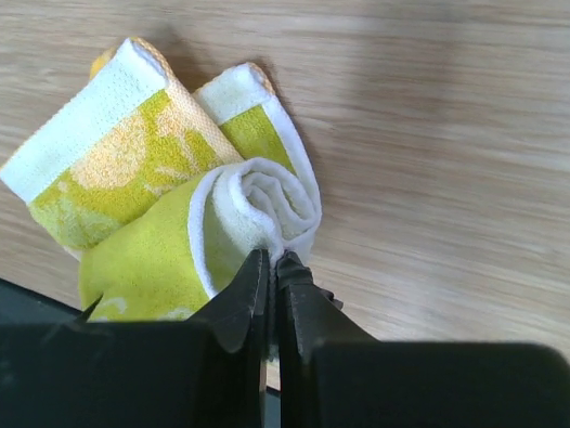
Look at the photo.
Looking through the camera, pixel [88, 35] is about 174 millimetres away.
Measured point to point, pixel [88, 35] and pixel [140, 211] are 77 millimetres apart.
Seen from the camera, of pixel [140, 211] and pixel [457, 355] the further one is pixel [140, 211].
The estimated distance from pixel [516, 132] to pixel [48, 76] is 198 millimetres.
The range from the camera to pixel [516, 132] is 126 millimetres.
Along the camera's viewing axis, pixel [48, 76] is 196 millimetres out.
